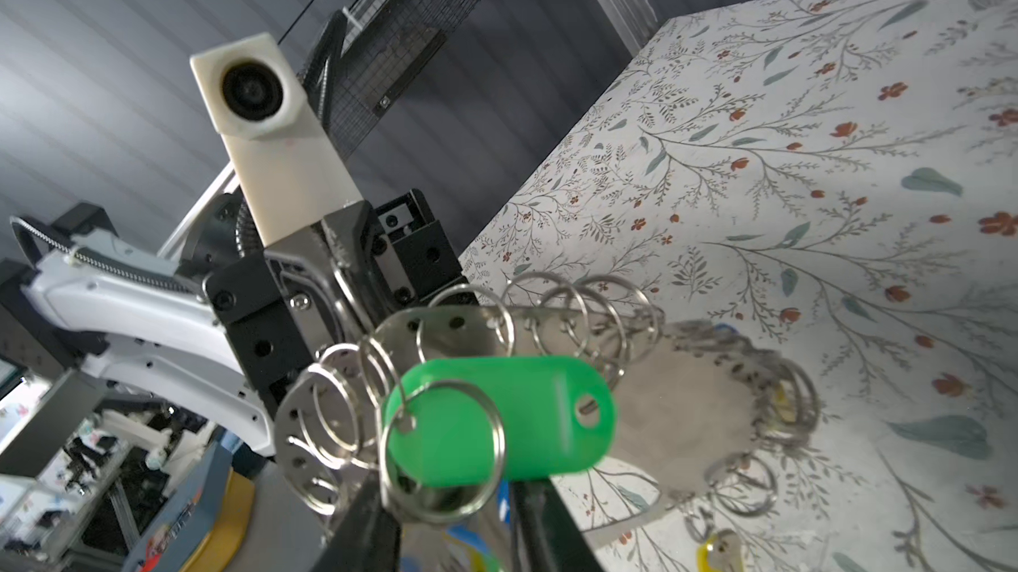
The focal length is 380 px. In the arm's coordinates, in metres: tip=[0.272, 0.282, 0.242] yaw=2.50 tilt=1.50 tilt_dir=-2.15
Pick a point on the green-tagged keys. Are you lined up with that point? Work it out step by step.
Green-tagged keys: at (498, 419)
Where the gripper would land if lowered straight down: below the picture
Error right in the picture ≈ 0.027 m
Error up in the picture ≈ -0.011 m, ignoring height (the point only appears above the landing spot because of the viewpoint)
Picture right, in the arm's axes = (cos(yaw), sin(yaw)) = (cos(2.50), sin(2.50)) = (-0.801, 0.598)
Picture up, in the arm's axes = (-sin(yaw), cos(yaw)) = (-0.598, -0.801)
Move = error right × picture right + error up × picture up = 0.027 × (-0.801, 0.598) + (-0.011) × (-0.598, -0.801) = (-0.015, 0.025) m
Goal = tip + move = (0.272, 0.282) + (-0.015, 0.025) = (0.257, 0.307) m
Distance to move = √((-0.015)² + 0.025²) = 0.029 m
Lined up (within 0.02 m)? 0.029 ≥ 0.02, so no
